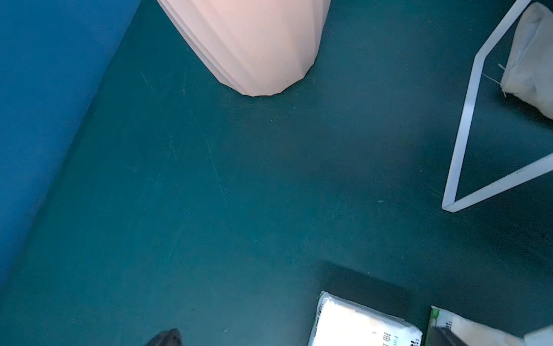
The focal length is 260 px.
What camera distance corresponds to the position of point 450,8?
1.069 feet

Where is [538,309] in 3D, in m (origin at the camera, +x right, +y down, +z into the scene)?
(0.265, 0.128, 0.230)

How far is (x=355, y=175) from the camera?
0.289 meters

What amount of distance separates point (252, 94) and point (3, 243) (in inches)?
12.27

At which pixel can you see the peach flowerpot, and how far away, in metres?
(250, 16), 0.199 metres

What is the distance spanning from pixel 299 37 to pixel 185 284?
262 mm

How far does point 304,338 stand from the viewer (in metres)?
0.256

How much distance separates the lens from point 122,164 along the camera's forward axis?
0.333 m

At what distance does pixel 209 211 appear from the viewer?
0.994 ft

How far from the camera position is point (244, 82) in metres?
0.288

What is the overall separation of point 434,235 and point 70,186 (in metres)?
0.422

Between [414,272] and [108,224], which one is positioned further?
[108,224]

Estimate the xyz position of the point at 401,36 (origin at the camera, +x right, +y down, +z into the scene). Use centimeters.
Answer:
(16.3, -16.6, 32.5)

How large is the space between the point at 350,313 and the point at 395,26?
1.080 feet

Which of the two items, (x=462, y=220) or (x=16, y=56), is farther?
(x=16, y=56)

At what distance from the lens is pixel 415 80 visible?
30.8 centimetres

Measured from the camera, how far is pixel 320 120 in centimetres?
31.2

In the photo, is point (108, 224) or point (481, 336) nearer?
point (481, 336)
